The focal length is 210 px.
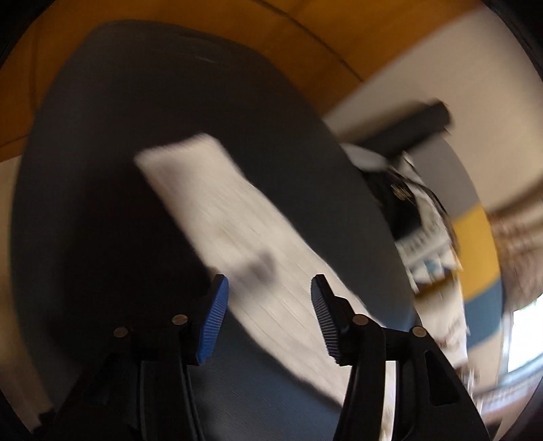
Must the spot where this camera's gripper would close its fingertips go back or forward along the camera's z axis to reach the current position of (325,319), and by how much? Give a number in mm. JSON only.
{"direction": "back", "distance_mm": 44}

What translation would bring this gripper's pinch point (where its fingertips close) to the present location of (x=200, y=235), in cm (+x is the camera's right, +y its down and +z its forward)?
(-4.4, -2.8, 0.1)

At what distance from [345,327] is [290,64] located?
37.51 inches

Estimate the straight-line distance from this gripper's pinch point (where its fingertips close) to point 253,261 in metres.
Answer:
0.024

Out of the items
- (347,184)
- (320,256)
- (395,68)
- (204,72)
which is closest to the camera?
(320,256)

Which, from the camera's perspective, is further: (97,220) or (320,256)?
(320,256)

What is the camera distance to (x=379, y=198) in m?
0.666

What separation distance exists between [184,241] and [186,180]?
0.048 m

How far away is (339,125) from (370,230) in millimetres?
1135

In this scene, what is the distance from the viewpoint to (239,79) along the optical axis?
0.966ft

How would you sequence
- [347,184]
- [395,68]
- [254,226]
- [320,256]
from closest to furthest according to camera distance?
[254,226] → [320,256] → [347,184] → [395,68]

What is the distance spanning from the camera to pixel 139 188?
116 mm

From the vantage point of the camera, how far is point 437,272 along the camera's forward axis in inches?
24.40

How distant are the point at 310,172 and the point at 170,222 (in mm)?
199

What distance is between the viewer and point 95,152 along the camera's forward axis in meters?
0.101

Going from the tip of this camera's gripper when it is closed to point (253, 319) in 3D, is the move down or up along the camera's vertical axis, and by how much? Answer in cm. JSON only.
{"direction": "down", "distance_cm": 2.7}

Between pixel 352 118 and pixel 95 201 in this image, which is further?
pixel 352 118

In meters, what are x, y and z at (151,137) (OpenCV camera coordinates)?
(-0.094, -0.071, 0.138)

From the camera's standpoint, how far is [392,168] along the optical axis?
70.7 cm

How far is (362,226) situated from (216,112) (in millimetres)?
265

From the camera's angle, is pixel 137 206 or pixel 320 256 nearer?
pixel 137 206

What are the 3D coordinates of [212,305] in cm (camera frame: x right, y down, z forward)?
(-2.5, 3.6, 8.6)

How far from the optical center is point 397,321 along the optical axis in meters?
0.265

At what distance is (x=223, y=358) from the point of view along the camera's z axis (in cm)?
10.4

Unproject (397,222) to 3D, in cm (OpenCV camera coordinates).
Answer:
(43.9, -1.2, 60.9)

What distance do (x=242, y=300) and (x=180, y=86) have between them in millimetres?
241

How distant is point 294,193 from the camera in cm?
22.1
